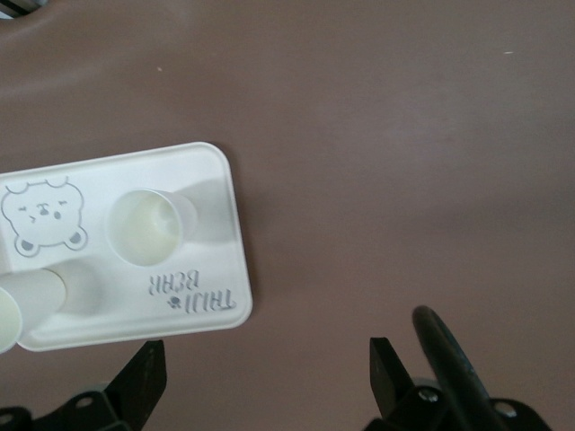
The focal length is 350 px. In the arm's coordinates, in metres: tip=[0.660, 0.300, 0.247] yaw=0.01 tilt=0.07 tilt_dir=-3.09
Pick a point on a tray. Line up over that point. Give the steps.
Tray: pixel (119, 301)
Where the gripper would land: (293, 242)
Gap right in the picture ≈ -0.219 m
Gap up in the picture ≈ -0.073 m
Picture right, in the arm's axes = (cos(yaw), sin(yaw)) = (cos(0.01), sin(0.01)) = (1.000, 0.010)
Picture up, in the arm's axes = (-sin(yaw), cos(yaw)) = (-0.010, 1.000)
Move = gap right × picture right + gap up × picture up = -0.219 × (1.000, 0.010) + (-0.073) × (-0.010, 1.000) = (-0.218, -0.075) m
New position = tip + move = (0.660, 0.300) + (-0.218, -0.075) = (0.442, 0.225) m
Distance to move = √((-0.218)² + (-0.075)²) = 0.231 m
Lined up to begin with (within 0.02 m)? 0.231 ≥ 0.02, so no
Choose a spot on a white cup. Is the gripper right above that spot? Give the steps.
White cup: pixel (150, 224)
Where the gripper would land: (293, 242)
Gap right in the picture ≈ -0.171 m
Gap up in the picture ≈ 0.024 m
Picture right, in the arm's axes = (cos(yaw), sin(yaw)) = (cos(0.01), sin(0.01)) = (1.000, 0.010)
Picture up, in the arm's axes = (-sin(yaw), cos(yaw)) = (-0.010, 1.000)
Move = gap right × picture right + gap up × picture up = -0.171 × (1.000, 0.010) + 0.024 × (-0.010, 1.000) = (-0.171, 0.022) m
New position = tip + move = (0.660, 0.300) + (-0.171, 0.022) = (0.489, 0.322) m
Distance to move = √((-0.171)² + 0.022²) = 0.172 m
Lined up (within 0.02 m)? 0.172 ≥ 0.02, so no
